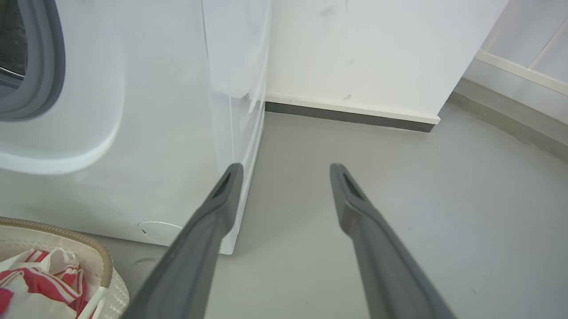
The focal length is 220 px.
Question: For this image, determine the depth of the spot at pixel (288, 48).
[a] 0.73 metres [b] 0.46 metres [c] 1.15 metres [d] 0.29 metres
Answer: [a] 0.73 metres

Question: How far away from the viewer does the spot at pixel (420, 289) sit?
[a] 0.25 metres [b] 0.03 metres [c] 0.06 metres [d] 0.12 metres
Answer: [c] 0.06 metres

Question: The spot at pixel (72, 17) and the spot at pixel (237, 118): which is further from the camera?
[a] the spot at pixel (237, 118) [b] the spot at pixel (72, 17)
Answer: [a] the spot at pixel (237, 118)

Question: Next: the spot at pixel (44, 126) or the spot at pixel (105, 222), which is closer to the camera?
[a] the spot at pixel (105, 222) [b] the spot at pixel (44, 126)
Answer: [b] the spot at pixel (44, 126)

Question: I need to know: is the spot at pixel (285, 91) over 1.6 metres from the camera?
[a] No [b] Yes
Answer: [a] No

